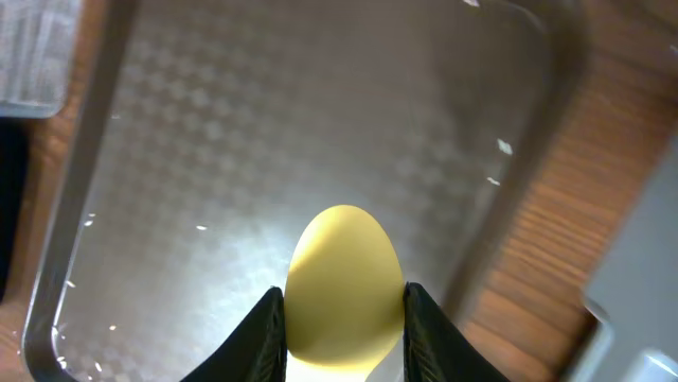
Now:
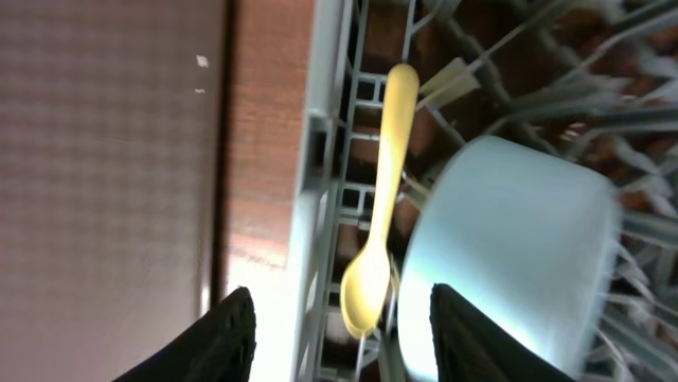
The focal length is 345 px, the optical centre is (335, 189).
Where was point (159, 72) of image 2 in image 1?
[451, 143]
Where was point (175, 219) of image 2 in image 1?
hidden
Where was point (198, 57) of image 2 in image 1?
[500, 142]
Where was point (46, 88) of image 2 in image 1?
[326, 122]
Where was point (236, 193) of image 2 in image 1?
[486, 283]
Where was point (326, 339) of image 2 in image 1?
out of view
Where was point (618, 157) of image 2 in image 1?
out of view
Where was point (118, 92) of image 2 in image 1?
[400, 149]
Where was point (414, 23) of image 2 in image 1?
out of view
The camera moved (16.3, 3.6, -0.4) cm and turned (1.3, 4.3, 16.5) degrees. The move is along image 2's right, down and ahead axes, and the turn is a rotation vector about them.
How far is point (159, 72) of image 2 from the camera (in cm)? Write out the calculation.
Match in image 1: (451, 143)
Lens distortion: small
Without the rotation = (451, 143) rotated by (-1.3, -4.3, -16.5) degrees = (407, 125)
Shift in x = 407 - 159 = 248 px
Pixels from centre = 407 - 335 = 72 px
Depth = (focal length × move right - pixels from centre × move ahead) / shift = (345 × 16.3 - 72 × (-0.4)) / 248 = (5623.5 - (-28.8)) / 248 = 5652.3 / 248 = 22.8 cm
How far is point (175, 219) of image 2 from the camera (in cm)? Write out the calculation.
Match in image 1: hidden, so can't triangulate
Estimated depth ≈ 23.8 cm
